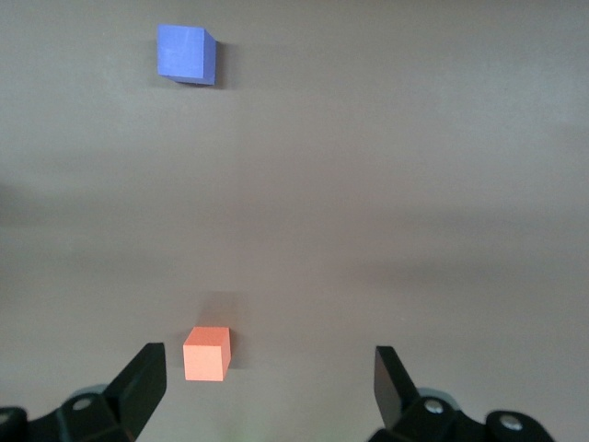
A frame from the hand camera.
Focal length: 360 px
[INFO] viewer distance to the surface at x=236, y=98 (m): 0.521
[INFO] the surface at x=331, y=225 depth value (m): 0.562
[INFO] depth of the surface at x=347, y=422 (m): 0.647
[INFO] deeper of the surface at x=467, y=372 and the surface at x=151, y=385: surface at x=467, y=372
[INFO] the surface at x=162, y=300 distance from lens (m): 0.598
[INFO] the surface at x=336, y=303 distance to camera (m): 0.592
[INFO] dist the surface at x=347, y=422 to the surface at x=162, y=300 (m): 0.399
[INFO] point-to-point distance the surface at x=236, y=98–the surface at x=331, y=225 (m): 0.238
